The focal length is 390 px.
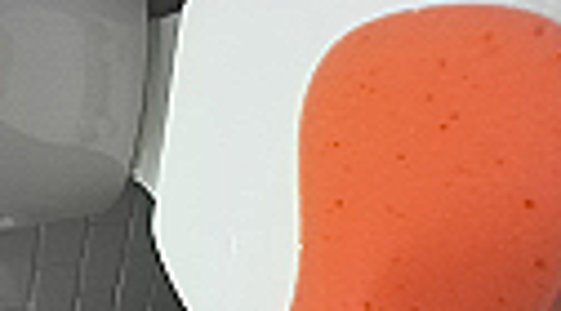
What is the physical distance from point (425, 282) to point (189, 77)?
313mm

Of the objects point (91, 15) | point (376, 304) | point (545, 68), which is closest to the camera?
point (545, 68)

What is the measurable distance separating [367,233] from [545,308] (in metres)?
0.060

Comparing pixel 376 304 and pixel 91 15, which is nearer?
pixel 376 304

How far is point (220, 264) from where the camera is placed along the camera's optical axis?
0.336 meters

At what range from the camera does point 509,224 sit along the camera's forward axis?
11.5cm

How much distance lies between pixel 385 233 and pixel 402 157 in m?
0.029

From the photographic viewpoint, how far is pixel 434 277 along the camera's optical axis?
5.14 inches

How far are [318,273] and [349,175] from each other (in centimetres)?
4.5

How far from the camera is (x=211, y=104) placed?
1.166ft

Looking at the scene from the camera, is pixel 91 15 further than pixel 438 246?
Yes

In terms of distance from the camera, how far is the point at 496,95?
0.118 m

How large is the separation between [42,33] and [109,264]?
1.700 ft

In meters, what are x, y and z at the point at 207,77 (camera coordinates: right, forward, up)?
(-0.068, 0.363, 0.072)

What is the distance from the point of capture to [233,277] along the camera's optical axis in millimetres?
322

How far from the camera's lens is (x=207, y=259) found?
348mm

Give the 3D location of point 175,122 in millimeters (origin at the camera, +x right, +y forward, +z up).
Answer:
(-106, 397, 34)

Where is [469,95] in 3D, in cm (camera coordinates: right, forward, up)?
(6.0, 12.4, 1.9)

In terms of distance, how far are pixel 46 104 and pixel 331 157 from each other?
33.2 centimetres

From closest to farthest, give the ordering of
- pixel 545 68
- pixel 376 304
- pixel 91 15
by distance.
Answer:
pixel 545 68, pixel 376 304, pixel 91 15

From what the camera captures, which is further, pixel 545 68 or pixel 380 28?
pixel 380 28

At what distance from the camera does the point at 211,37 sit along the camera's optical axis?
0.360 meters

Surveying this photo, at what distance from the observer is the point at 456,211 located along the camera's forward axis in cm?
12.6
